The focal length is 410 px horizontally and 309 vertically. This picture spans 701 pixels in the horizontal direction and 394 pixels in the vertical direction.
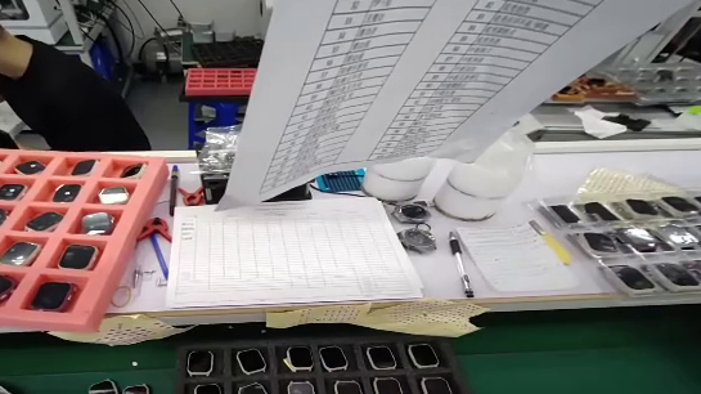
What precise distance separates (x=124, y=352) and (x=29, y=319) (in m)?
0.321

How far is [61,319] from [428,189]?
53.7 centimetres

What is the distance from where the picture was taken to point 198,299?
429 millimetres

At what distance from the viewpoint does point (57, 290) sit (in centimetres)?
37.6

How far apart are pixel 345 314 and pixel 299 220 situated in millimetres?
184

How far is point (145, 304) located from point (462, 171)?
466 mm

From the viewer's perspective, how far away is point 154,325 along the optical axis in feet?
1.402

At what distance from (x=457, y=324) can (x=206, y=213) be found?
394mm

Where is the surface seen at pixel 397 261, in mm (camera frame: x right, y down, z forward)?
(58, 110, 533)

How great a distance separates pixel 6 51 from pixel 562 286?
128.5cm

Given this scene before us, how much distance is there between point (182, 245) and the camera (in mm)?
497

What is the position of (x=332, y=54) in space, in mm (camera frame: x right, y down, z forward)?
(-8, -63, 160)

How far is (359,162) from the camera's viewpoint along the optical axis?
26.5cm

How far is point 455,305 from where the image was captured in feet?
1.664

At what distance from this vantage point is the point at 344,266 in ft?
1.662

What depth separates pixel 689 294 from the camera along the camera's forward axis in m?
0.576

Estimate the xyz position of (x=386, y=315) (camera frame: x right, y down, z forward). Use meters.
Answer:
(0.046, 0.197, 0.508)

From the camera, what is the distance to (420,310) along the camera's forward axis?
0.511 m
